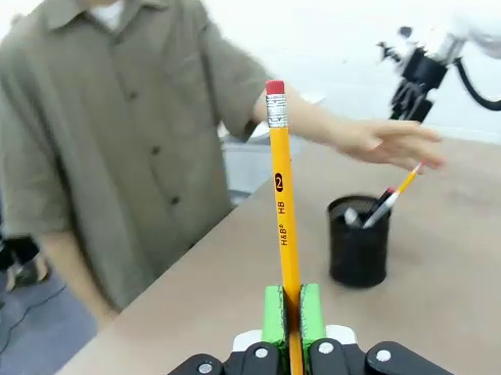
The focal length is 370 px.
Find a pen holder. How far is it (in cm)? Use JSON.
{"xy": [357, 248], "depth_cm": 43.7}
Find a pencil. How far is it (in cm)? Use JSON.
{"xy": [275, 97], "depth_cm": 12.5}
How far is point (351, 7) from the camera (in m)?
1.610
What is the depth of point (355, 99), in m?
1.845
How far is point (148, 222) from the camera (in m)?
0.655
